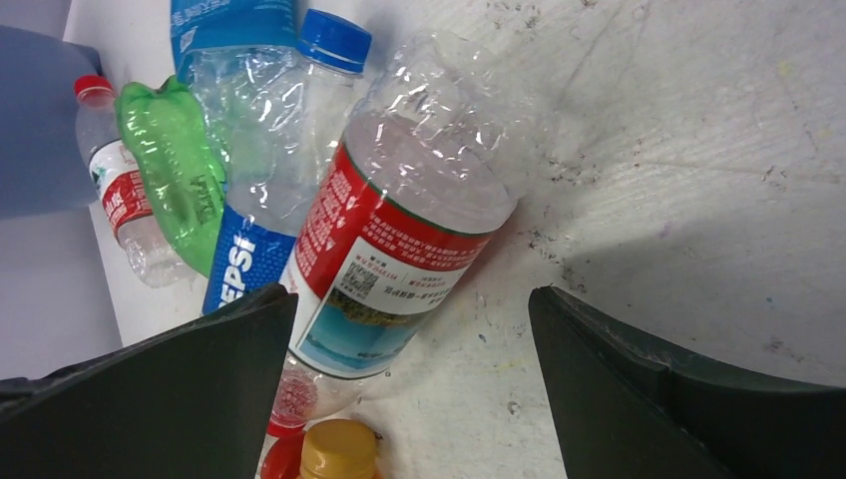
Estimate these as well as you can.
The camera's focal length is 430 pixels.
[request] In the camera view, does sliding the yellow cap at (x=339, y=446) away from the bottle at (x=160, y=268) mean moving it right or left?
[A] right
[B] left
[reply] A
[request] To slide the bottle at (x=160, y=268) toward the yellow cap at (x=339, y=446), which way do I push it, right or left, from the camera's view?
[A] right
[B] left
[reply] A
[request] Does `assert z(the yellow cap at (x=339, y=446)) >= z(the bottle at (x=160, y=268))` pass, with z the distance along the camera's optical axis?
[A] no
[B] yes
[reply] A
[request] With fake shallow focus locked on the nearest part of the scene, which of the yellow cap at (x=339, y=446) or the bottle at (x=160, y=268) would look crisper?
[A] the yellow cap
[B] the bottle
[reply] A
